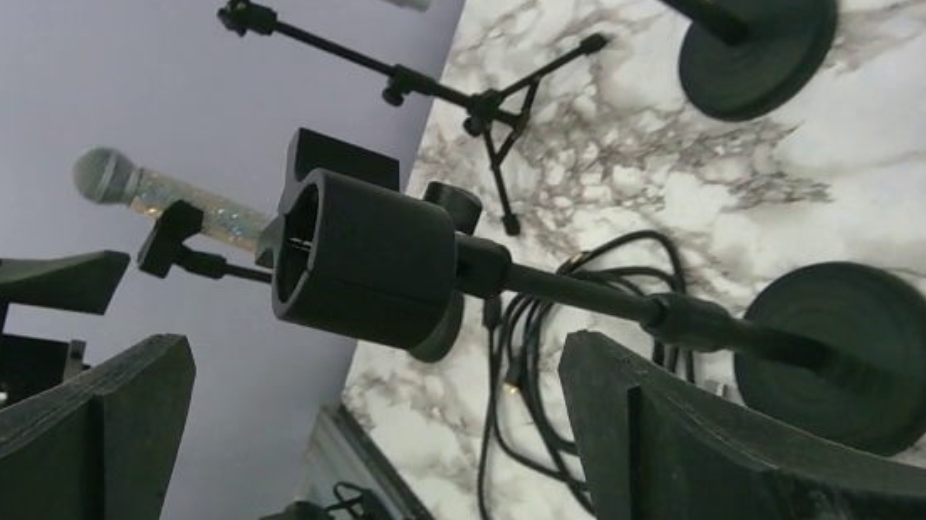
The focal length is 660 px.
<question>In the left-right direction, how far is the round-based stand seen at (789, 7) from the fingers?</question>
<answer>It comes to 257 millimeters right.</answer>
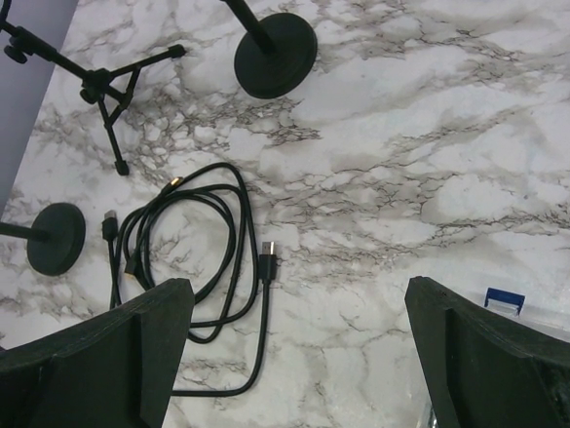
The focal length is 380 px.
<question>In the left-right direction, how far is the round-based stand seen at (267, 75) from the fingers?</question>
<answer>It comes to 47 millimeters left.</answer>
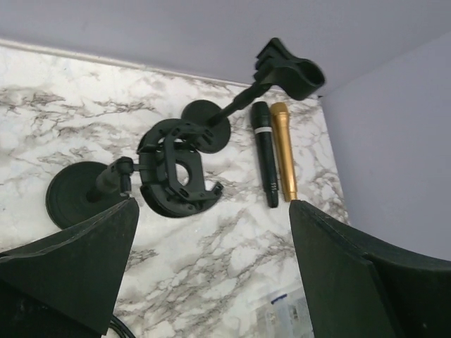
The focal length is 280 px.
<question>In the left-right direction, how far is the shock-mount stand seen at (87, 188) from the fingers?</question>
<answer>It comes to 192 millimeters left.</answer>
